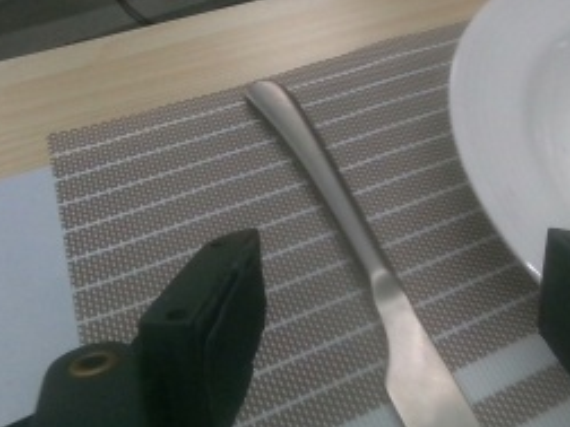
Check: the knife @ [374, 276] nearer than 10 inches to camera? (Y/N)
Y
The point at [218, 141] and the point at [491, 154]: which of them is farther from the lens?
point at [218, 141]
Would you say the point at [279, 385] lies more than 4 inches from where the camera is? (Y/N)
Y
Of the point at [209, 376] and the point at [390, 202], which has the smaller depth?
point at [209, 376]
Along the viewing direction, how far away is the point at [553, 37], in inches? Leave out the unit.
7.5
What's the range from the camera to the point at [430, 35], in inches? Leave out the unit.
9.2
